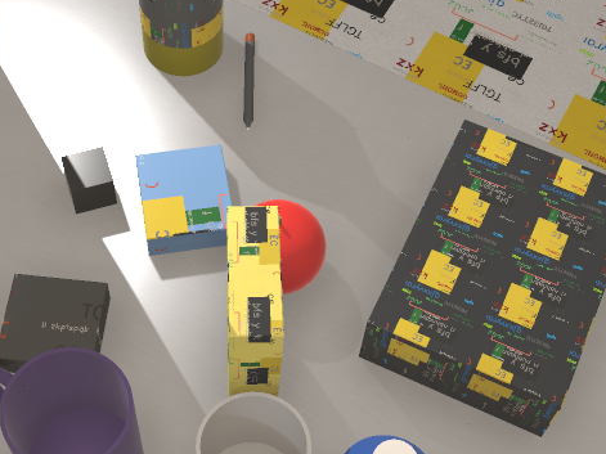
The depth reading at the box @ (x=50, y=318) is 880 millimetres.
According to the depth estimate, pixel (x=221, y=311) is 923 millimetres from the camera.
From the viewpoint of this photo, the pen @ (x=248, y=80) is 1037 millimetres away.
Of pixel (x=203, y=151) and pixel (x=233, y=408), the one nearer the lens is pixel (x=233, y=408).
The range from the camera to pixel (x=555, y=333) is 857 millimetres.
